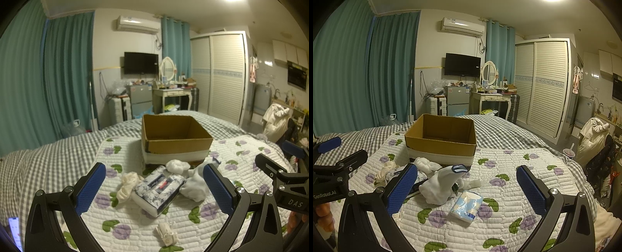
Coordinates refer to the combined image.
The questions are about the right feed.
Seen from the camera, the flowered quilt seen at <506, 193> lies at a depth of 0.27 m.
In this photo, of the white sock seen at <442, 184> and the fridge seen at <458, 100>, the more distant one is the fridge.
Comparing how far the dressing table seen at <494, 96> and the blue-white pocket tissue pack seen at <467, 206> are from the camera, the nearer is the blue-white pocket tissue pack.
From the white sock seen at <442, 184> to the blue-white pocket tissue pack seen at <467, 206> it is 0.08 m.
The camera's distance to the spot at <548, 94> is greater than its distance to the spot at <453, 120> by 1.33 m.
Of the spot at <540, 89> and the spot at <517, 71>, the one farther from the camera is the spot at <517, 71>.
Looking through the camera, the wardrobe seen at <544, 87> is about 1.85 m away.
